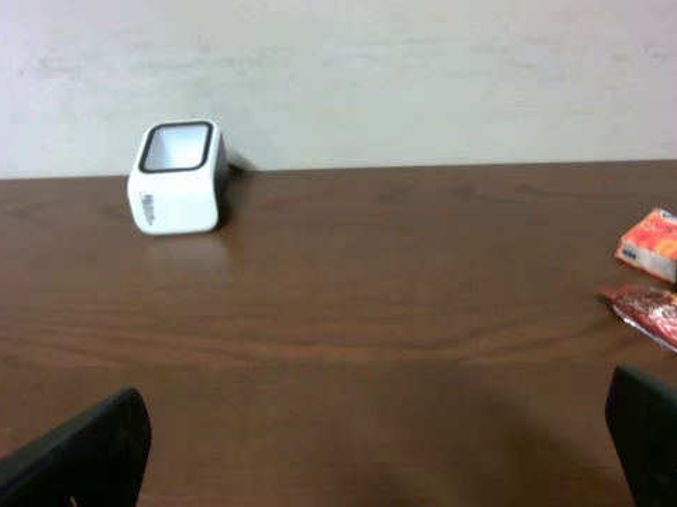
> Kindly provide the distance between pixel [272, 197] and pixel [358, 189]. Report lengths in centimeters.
Straight line: 10.4 cm.
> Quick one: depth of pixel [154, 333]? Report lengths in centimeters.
Somewhere near 37.0 cm.
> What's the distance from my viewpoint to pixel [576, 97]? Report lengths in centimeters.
Somewhere near 52.8 cm.
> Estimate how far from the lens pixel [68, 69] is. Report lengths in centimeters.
About 56.9 cm.
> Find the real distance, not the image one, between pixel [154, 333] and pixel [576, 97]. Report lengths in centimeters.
Around 52.1 cm, point to point.
